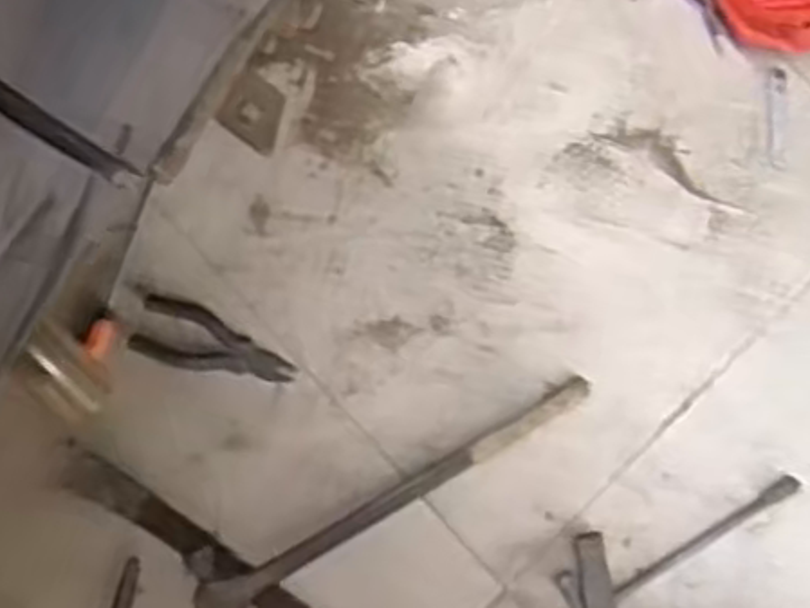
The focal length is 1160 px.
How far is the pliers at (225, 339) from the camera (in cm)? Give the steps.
Edges: (133, 332), (292, 380)
Actual size parallel to the image plane: about 17.3 cm
Apparent size = sqrt((292 - 133)^2 + (380 - 332)^2) = 166 px
Distance from the camera = focal length * actual size / apparent size = 1160 * 17.3 / 166 = 120.9 cm
